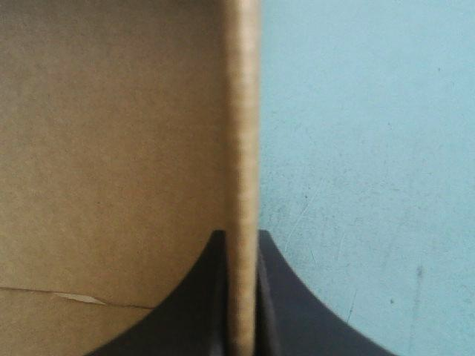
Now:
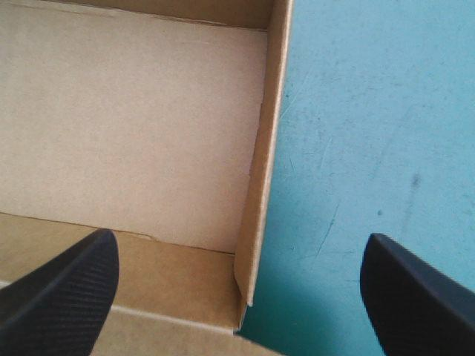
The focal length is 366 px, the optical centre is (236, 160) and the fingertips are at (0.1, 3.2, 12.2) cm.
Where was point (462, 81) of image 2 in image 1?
[448, 188]
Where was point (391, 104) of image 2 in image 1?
[392, 205]
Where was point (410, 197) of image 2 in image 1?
[417, 287]
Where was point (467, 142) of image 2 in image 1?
[458, 238]
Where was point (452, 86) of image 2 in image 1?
[440, 192]
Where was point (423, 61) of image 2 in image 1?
[415, 171]
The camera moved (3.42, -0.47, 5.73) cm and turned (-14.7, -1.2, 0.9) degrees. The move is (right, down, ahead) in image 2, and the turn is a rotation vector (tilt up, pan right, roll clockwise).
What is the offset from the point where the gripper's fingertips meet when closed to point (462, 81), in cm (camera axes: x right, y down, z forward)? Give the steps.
Match in image 1: (448, 188)
Lens distortion: small
Without the rotation = (448, 188) rotated by (14.7, 1.2, -0.9) degrees = (461, 90)
Parallax in y = 90 - 81 = 9 px, too small to triangulate
Estimated depth ≈ 28.9 cm
Right of the camera ≈ 17.6 cm
Down from the camera ≈ -6.2 cm
From the fingertips = (right, down, depth) - fingertips = (17.6, -6.2, 28.9) - (0.1, 3.2, 12.2) = (17.5, -9.4, 16.7) cm
Between the fingers? no
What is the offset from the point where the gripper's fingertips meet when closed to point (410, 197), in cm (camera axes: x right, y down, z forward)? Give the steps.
Match in image 1: (417, 287)
Lens distortion: small
Without the rotation = (417, 287) rotated by (14.7, 1.2, -0.9) degrees = (418, 186)
Parallax in y = 186 - 197 = -11 px
Pixels from centre = 186 - 160 = 26 px
Depth = (focal length * move down - pixels from centre * move ahead) / parallax = (366 * (-0.47) - 26 * 5.73) / (-11) = (-172.02 - 148.98) / (-11) = -321 / (-11) = 29.2 cm
Right of the camera = (x - centre x) * depth / focal length = (410 - 236) * 29.2 / 366 = 13.9 cm
Down from the camera = (y - centre y) * depth / focal length = (197 - 160) * 29.2 / 366 = 3.0 cm
From the fingertips = (right, down, depth) - fingertips = (13.9, 3.0, 29.2) - (0.1, 3.2, 12.2) = (13.8, -0.2, 17.0) cm
Between the fingers? no
